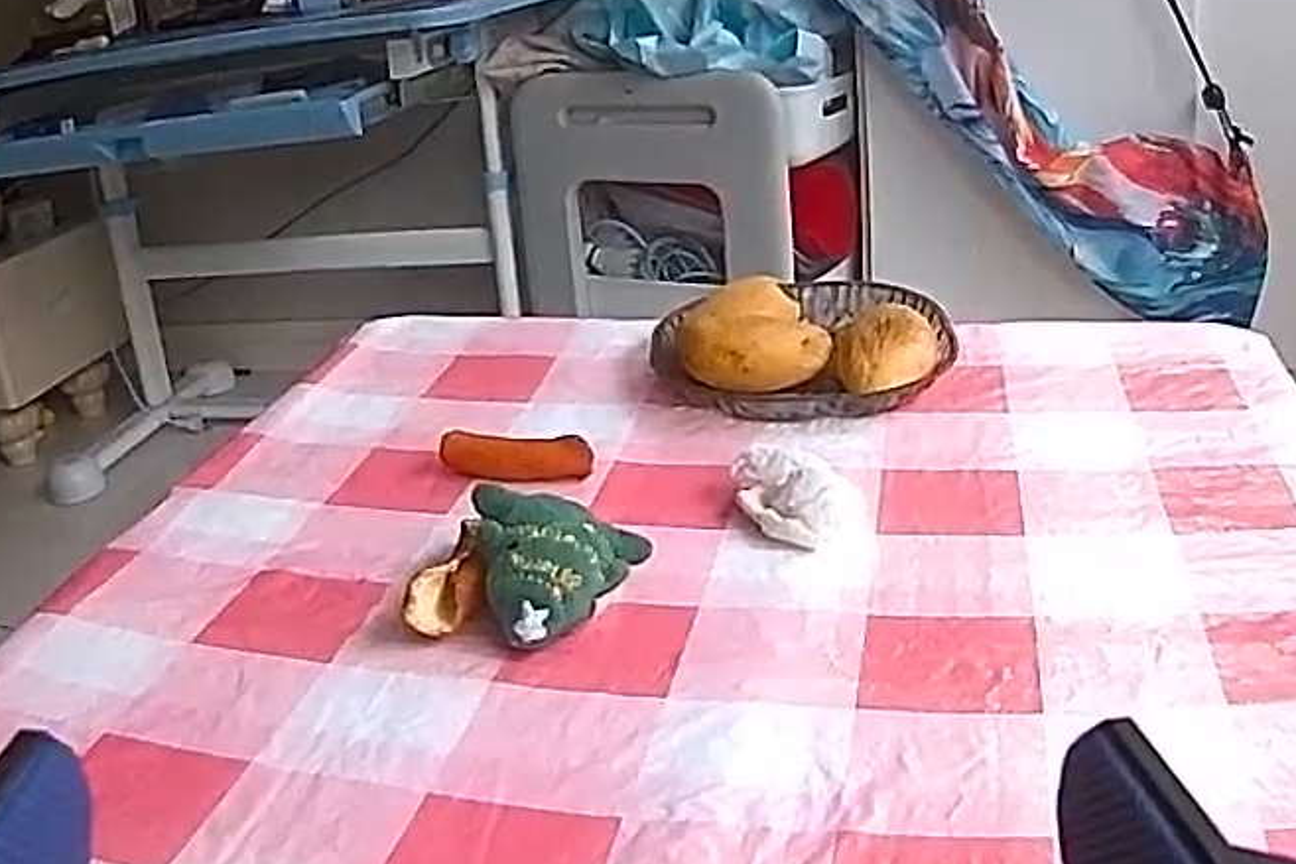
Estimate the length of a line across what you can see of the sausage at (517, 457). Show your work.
Physical size ≈ 6.8 cm
Edge pixels: (437, 454), (593, 461)
Apparent size = √((593 − 437)² + (461 − 454)²) = 156 px
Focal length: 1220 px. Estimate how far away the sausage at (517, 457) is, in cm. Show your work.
Depth = focal length × physical size / apparent size = 1220 × 6.8 / 156 = 53.2 cm
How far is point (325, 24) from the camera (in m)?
1.140
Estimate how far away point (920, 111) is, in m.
1.311
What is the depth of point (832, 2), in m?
1.284
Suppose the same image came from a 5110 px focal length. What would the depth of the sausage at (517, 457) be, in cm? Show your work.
Depth = focal length × physical size / apparent size = 5110 × 6.8 / 156 = 222.7 cm
